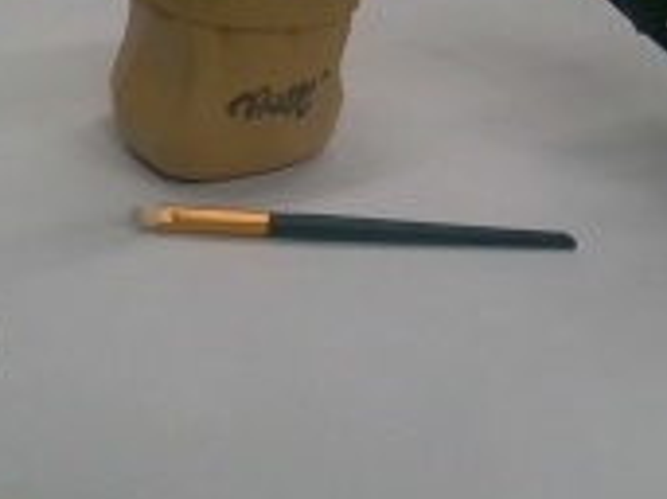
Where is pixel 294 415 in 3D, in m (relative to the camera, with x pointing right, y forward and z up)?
(-0.010, 0.223, -0.043)

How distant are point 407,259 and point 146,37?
0.371 feet

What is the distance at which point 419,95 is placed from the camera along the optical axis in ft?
1.232

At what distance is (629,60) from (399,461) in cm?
30.5

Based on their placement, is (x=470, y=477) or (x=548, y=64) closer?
(x=470, y=477)

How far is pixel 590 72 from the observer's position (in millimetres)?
424

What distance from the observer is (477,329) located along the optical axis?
10.29 inches

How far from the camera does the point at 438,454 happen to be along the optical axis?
0.222 m

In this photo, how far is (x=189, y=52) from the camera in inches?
10.37

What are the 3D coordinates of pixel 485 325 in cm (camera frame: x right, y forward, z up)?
(4.6, 26.3, -2.3)

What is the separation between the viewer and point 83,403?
215 mm

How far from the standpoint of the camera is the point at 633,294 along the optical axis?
0.288 metres

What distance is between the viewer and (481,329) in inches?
10.29

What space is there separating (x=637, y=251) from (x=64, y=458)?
208 millimetres

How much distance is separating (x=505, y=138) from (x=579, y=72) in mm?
93

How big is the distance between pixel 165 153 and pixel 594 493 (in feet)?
0.545

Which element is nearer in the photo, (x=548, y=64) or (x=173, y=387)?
(x=173, y=387)

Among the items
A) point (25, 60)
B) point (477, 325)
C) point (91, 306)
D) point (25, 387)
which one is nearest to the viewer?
point (25, 387)

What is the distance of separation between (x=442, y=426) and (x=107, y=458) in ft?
0.284

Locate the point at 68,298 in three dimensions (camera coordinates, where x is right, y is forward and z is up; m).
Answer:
(-0.076, 0.243, -0.014)

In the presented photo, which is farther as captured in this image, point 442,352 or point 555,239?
point 555,239

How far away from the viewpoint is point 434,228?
0.289 metres

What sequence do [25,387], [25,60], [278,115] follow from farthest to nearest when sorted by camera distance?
[25,60], [278,115], [25,387]
